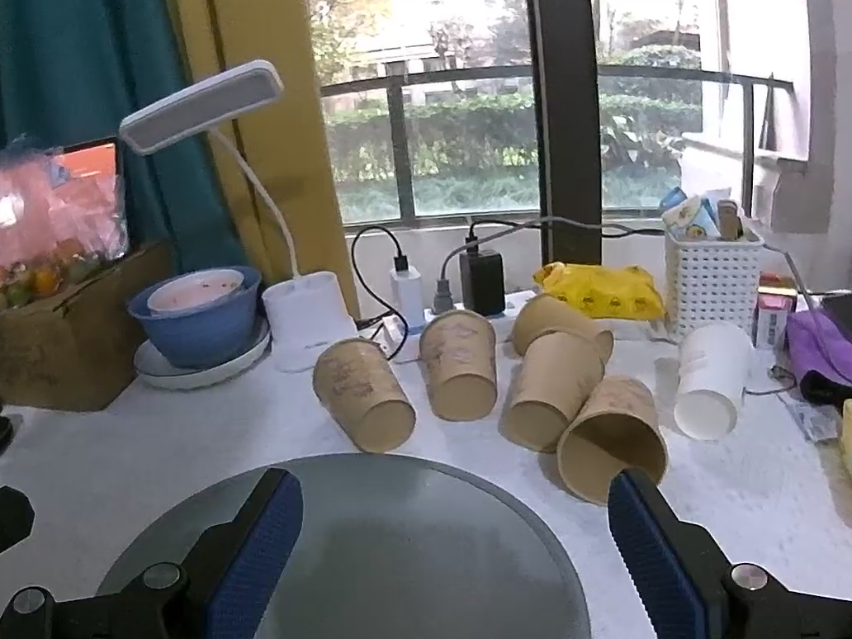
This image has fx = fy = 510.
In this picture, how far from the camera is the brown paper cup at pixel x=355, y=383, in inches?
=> Approximately 15in
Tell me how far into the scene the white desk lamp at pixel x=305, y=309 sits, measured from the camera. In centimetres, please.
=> Approximately 56cm
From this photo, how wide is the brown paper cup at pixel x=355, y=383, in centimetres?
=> Approximately 6cm
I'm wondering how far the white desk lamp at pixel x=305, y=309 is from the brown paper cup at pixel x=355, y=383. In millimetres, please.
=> Approximately 198mm
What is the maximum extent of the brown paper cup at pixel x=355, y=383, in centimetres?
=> Approximately 10cm
